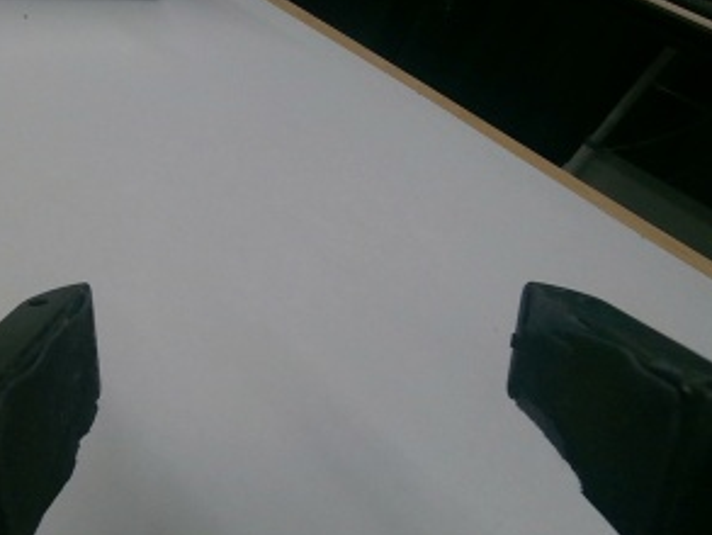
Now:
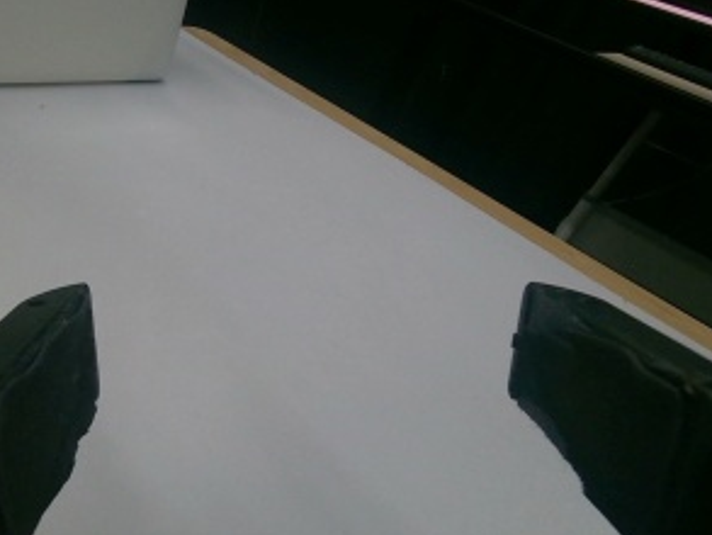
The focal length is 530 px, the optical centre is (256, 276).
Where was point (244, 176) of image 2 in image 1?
[248, 98]
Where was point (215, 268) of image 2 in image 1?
[220, 192]
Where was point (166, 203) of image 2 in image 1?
[166, 123]
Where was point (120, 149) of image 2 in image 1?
[113, 66]
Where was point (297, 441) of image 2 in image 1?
[314, 371]
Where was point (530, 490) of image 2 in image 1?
hidden
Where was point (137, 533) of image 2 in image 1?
[146, 465]
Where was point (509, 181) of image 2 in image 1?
[510, 125]
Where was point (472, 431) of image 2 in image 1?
[495, 364]
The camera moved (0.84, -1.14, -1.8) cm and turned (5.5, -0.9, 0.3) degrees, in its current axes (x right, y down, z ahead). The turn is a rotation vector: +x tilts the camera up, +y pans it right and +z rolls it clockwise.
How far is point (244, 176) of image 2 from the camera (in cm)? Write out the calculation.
In image 1: (248, 98)
Lens distortion: small
Without the rotation = (248, 98) rotated by (-5.5, 0.9, -0.3) degrees = (256, 153)
Parallax in y = 153 - 176 = -23 px
Pixels from centre = 153 - 276 = -123 px
Depth = (focal length × move down - pixels from centre × move ahead) / parallax = (530 × (-1.14) - (-123) × (-1.8)) / (-23) = (-604.2 - 221.4) / (-23) = -825.6 / (-23) = 35.9 cm
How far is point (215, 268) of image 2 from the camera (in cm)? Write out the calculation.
In image 1: (220, 192)
Lens distortion: small
Without the rotation = (220, 192) rotated by (-5.5, 0.9, -0.3) degrees = (228, 244)
Parallax in y = 244 - 268 = -24 px
Pixels from centre = 244 - 276 = -32 px
Depth = (focal length × move down - pixels from centre × move ahead) / parallax = (530 × (-1.14) - (-32) × (-1.8)) / (-24) = (-604.2 - 57.6) / (-24) = -661.8 / (-24) = 27.6 cm
